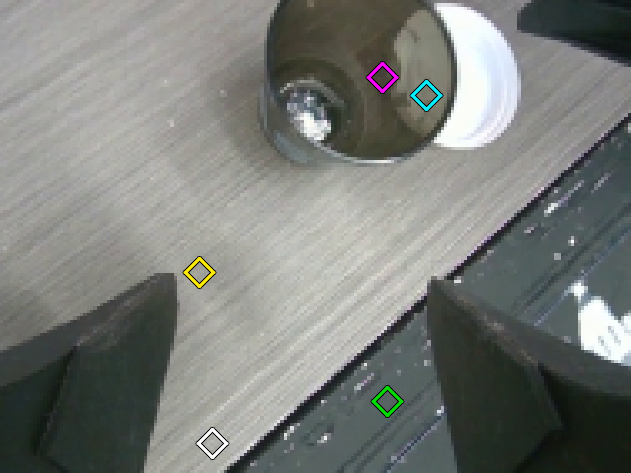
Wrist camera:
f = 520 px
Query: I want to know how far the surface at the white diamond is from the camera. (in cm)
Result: 28.8 cm.
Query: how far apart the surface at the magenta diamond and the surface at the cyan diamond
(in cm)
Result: 3.7 cm.
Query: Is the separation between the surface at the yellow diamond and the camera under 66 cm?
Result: Yes.
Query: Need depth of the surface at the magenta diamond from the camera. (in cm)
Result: 27.3 cm.
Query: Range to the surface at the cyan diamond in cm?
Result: 24.5 cm.
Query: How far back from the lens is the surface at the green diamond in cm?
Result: 31.8 cm.
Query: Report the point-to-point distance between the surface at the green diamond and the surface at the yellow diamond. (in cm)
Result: 14.0 cm.
